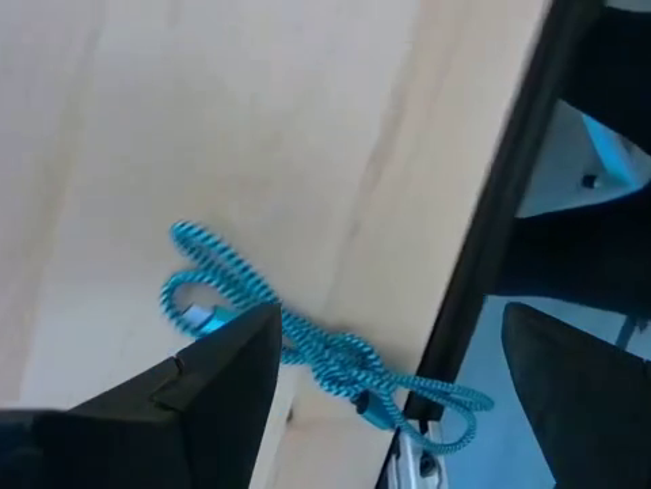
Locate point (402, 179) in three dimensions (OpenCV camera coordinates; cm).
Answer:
(3.1, -2.6, 17.8)

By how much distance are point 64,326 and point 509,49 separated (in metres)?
0.199

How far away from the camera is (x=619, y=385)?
63 millimetres

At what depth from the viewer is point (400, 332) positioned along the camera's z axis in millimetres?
197

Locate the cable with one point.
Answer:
(307,338)

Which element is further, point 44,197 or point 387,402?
point 387,402

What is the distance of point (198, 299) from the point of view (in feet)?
0.513

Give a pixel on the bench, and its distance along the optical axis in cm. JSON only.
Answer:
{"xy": [117, 162], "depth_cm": 13.8}

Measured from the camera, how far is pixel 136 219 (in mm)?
144

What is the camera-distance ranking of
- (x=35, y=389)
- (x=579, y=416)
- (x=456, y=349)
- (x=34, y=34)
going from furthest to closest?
(x=456, y=349), (x=35, y=389), (x=34, y=34), (x=579, y=416)

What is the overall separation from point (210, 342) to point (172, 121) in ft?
0.289

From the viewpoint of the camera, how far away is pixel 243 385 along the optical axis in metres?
0.082

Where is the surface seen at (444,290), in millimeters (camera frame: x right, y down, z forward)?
(55, 21, 201)

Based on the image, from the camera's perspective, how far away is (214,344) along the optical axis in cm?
7.9

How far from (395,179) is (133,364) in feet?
0.388

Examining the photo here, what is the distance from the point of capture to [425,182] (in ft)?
0.601

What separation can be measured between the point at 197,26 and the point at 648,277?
0.435m

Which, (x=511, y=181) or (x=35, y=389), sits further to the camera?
(x=511, y=181)

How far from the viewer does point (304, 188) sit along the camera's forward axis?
16.3cm
